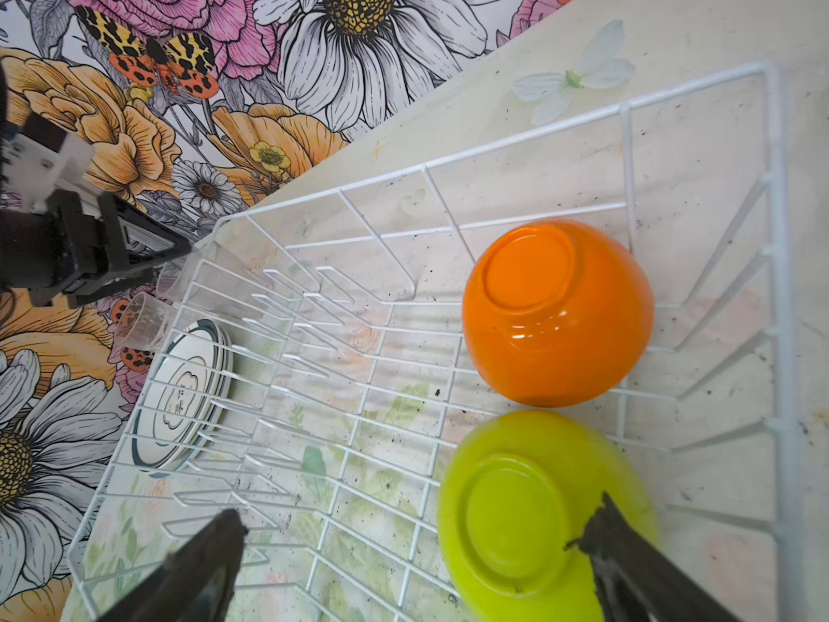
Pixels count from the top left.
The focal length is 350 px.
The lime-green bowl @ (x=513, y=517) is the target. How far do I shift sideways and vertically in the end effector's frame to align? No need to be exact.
right 0.05 metres; down 0.05 metres
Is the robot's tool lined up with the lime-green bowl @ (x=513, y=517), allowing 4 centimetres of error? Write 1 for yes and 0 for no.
0
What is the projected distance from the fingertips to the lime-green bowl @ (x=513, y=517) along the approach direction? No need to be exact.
0.04 metres
